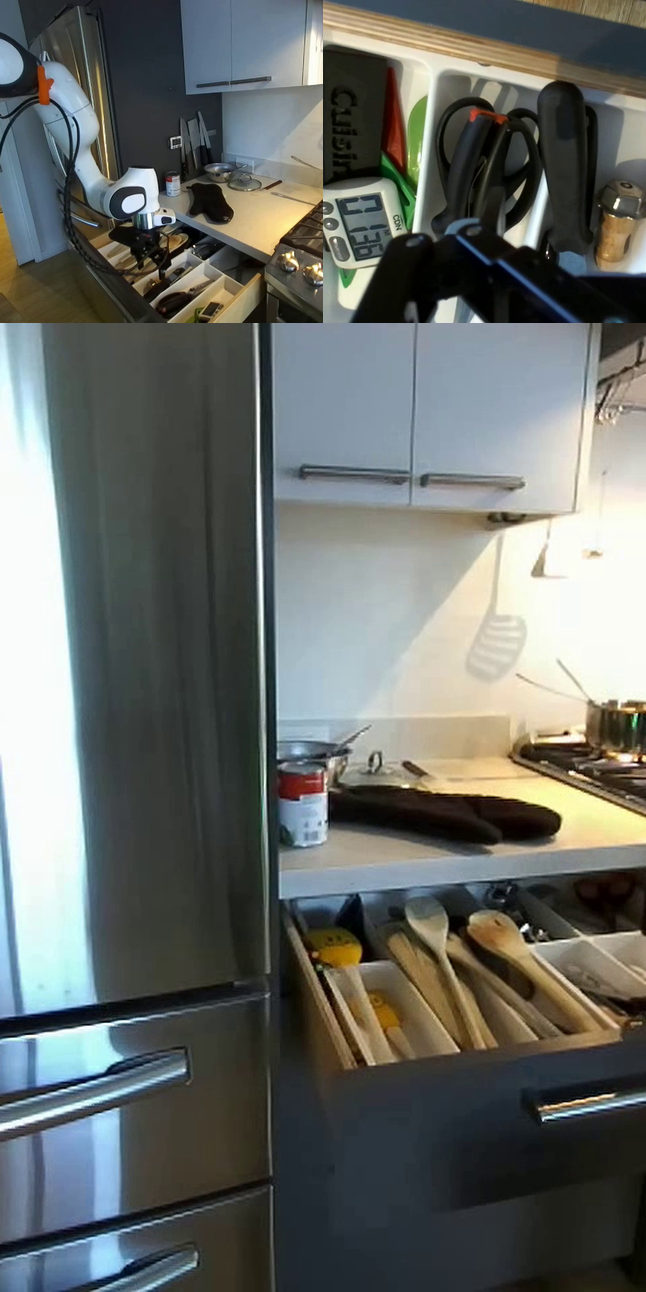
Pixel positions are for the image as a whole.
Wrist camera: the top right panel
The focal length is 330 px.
Q: How much jaw opening does the white timer at (359, 222) require?
A) 131 millimeters
B) 62 millimeters
C) 273 millimeters
A: B
Q: Give me the range from the camera to the wood-and-metal stopper at (620, 219).
A) 137 millimeters
B) 865 millimeters
C) 467 millimeters
D) 253 millimeters
A: D
Q: What's the camera's distance to the knife at (561, 165)?
A) 214 millimeters
B) 102 millimeters
A: A
